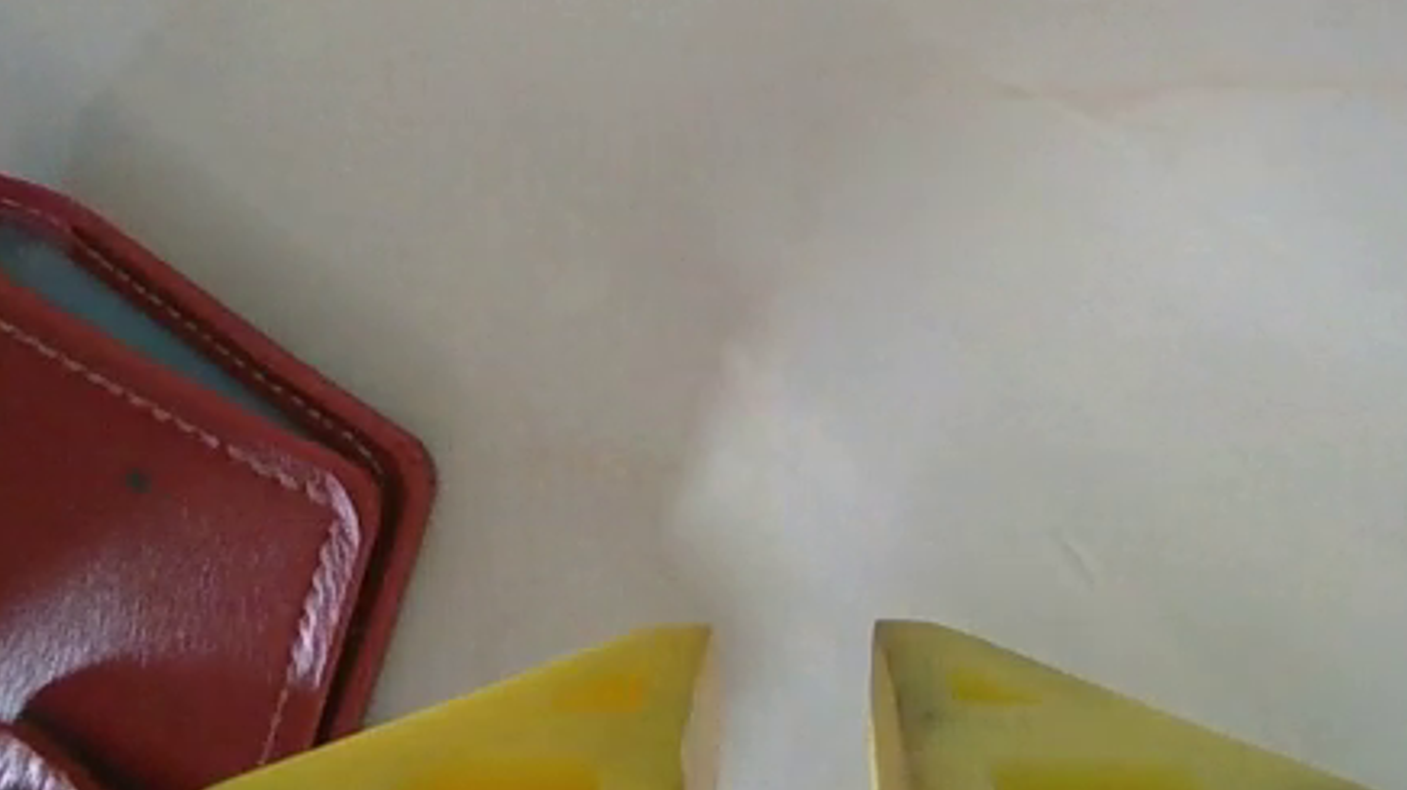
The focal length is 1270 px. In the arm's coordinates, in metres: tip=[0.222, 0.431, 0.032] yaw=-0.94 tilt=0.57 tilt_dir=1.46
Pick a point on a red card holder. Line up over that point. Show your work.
Red card holder: at (127, 533)
Where the gripper would land: (876, 613)
Error right in the image: about -0.072 m
Error up in the image: about 0.001 m
Image right, in the arm's axes = (cos(yaw), sin(yaw)) = (cos(-0.94), sin(-0.94)) = (0.590, -0.808)
Image up, in the arm's axes = (-sin(yaw), cos(yaw)) = (0.808, 0.590)
Move = error right * image right + error up * image up = -0.072 * (0.590, -0.808) + 0.001 * (0.808, 0.590) = (-0.042, 0.059) m
Goal = tip + move = (0.222, 0.431) + (-0.042, 0.059) = (0.180, 0.490) m
Distance to move = sqrt((-0.042)^2 + 0.059^2) = 0.072 m
Lined up already (within 0.02 m)? 0.072 >= 0.02, so no
